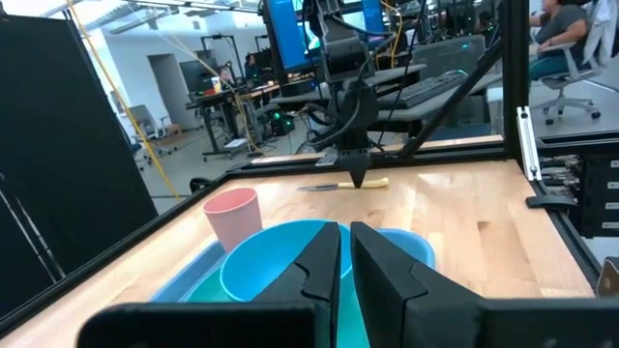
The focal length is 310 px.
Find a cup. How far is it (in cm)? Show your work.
Position in the image: (244, 223)
Endpoints: (214, 228), (258, 205)
Size in pixels = sqrt((258 - 214)^2 + (228 - 205)^2) = 50 px
Actual size: about 7.0 cm
Depth = focal length * actual size / size in pixels = 310 * 7.0 / 50 = 43.4 cm
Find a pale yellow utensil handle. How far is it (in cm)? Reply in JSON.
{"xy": [370, 184], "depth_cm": 66.2}
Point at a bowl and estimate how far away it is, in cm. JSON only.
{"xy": [258, 260], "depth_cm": 37.7}
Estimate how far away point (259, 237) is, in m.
0.385
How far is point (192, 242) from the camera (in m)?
0.610
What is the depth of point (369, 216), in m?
0.549
